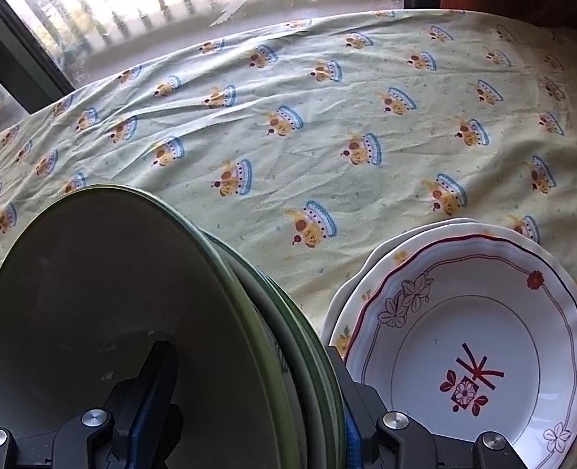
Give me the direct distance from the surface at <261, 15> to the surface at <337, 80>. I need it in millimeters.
348 mm
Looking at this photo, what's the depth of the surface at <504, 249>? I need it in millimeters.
194 mm
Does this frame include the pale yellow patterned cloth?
yes
